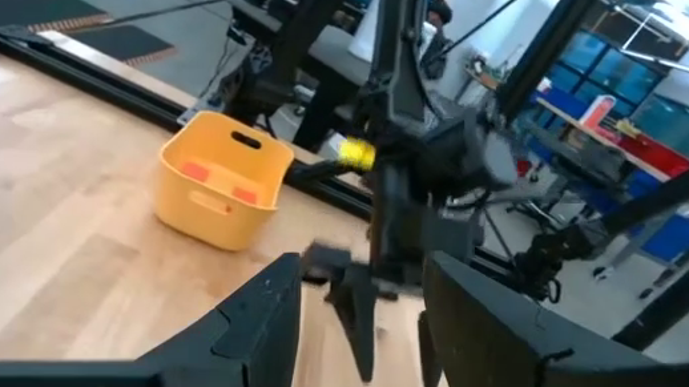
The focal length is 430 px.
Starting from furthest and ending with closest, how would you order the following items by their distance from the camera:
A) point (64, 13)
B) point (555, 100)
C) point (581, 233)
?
point (555, 100) > point (64, 13) > point (581, 233)

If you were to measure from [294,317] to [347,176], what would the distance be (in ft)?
2.417

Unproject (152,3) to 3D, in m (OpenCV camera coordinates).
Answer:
(-1.853, -1.831, 4.050)

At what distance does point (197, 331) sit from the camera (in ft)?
0.209

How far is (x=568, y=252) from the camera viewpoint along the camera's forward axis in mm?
761

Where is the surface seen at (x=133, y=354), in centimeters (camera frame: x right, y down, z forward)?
(-16.7, 12.8, 32.8)

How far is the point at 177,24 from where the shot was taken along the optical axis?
3.805m

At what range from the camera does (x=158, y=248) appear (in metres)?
0.438

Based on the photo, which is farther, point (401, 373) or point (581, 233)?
point (581, 233)

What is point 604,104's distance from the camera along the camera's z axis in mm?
4255

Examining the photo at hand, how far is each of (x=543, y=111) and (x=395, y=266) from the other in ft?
15.990

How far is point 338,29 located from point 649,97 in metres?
4.645

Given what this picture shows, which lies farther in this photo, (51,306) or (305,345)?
(305,345)

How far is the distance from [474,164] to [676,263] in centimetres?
463.5

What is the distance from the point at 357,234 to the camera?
67.3 cm

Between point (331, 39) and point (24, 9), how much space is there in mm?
2576

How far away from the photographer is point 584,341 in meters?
0.064

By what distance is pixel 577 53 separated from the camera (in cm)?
483.1

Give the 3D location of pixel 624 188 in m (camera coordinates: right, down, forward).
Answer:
(2.483, -0.046, 3.960)

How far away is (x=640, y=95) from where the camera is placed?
4.692 m

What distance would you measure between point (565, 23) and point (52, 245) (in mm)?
667

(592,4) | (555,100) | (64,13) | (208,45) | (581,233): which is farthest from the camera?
(555,100)

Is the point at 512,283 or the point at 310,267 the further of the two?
the point at 512,283
